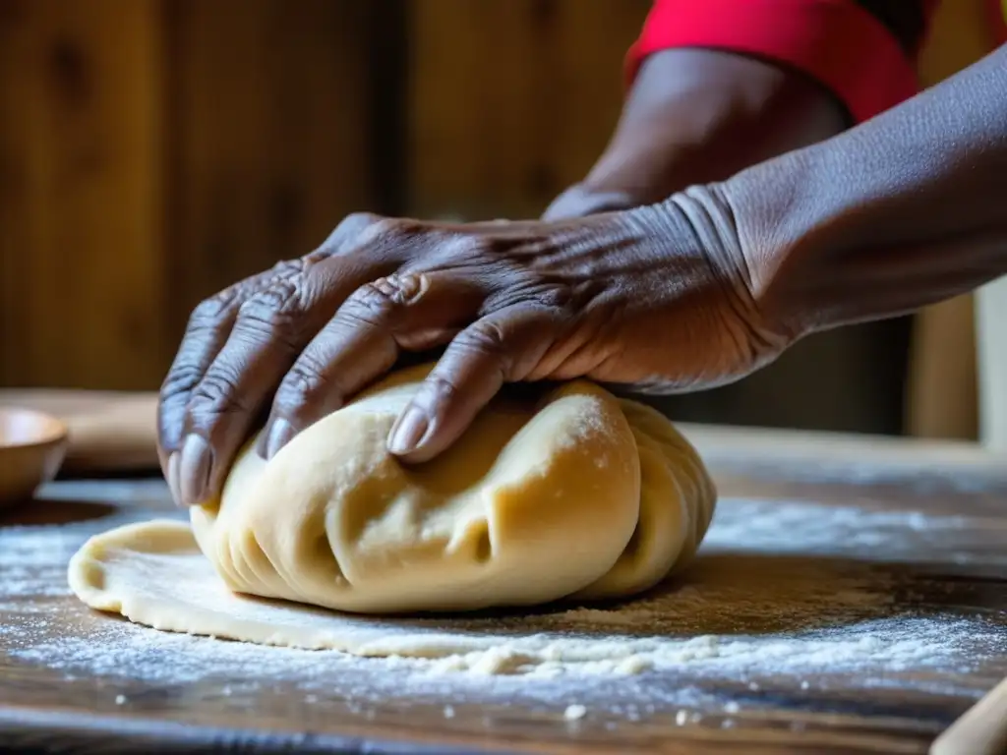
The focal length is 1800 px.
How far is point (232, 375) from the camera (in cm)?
53.3
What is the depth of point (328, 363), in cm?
52.4
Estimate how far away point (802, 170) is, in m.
0.545
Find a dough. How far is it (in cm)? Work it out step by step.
Position in the image: (443, 512)
Endpoints: (75, 557), (709, 483)
Size in pixels = sqrt((709 - 75)^2 + (557 - 483)^2) = 638 px
Actual size ≈ 18.0 cm
Distance = focal length * actual size / size in pixels = 1800 * 18.0 / 638 = 50.8 cm
